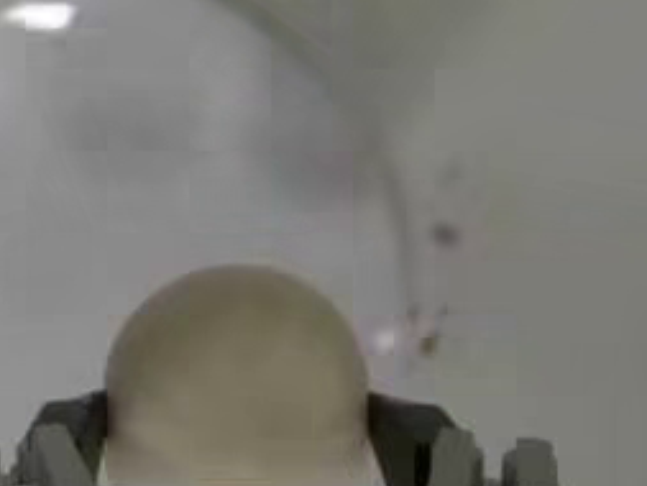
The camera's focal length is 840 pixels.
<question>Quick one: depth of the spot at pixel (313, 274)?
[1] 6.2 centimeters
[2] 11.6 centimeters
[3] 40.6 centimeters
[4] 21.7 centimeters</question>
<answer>3</answer>
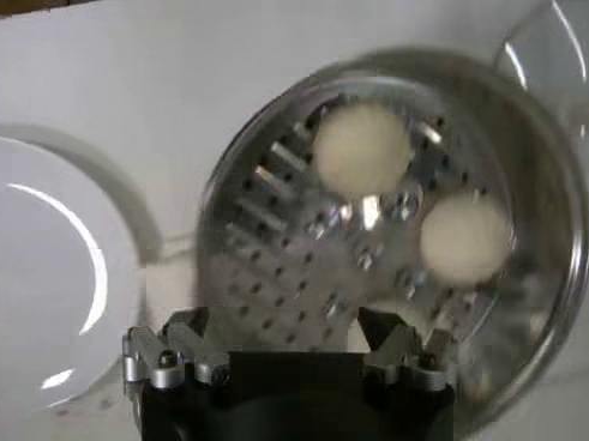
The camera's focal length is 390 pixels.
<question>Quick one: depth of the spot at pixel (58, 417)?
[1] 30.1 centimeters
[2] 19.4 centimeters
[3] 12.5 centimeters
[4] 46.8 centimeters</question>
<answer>4</answer>
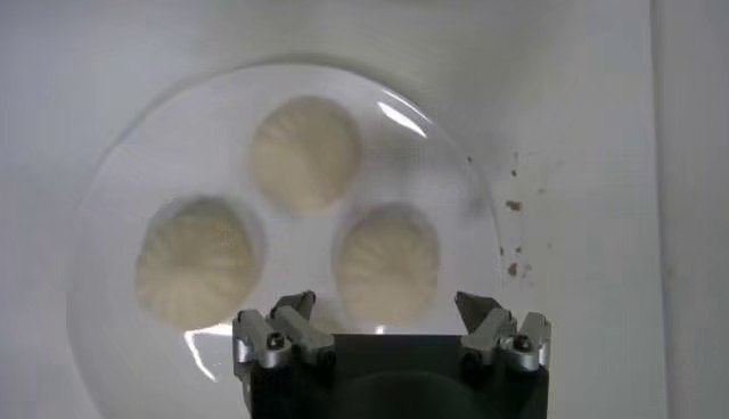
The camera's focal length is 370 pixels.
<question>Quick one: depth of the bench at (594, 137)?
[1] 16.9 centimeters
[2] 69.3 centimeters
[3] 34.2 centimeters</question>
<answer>3</answer>
